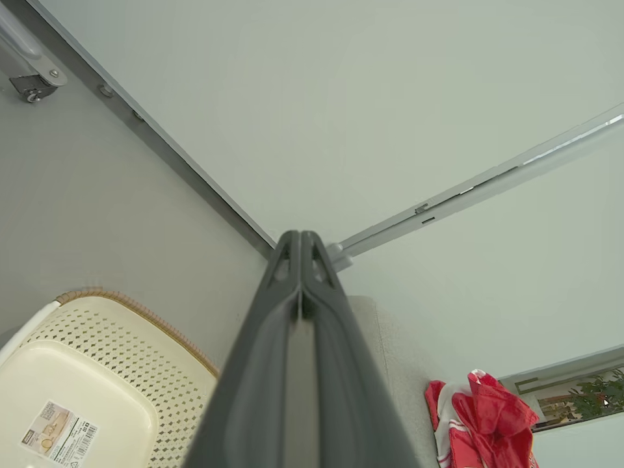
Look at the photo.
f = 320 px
The spot at pixel 459,431 has a depth from the camera of 0.530 m.
Measured from the camera, the spot at pixel 340,105 is 0.691 m away.
The estimated depth of the spot at pixel 597,311 from the camera is 1.116 m.
